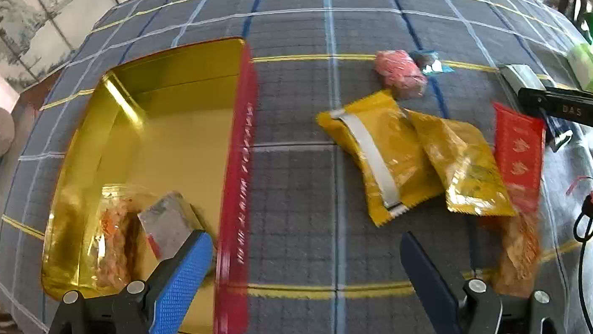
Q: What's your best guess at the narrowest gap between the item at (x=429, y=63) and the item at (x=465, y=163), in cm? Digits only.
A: 5
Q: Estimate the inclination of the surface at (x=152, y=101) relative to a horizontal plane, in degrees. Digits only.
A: 5
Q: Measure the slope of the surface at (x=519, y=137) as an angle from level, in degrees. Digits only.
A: 16
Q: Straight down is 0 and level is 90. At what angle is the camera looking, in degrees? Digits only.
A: 27
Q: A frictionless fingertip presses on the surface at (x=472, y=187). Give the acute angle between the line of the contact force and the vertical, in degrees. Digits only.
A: 21
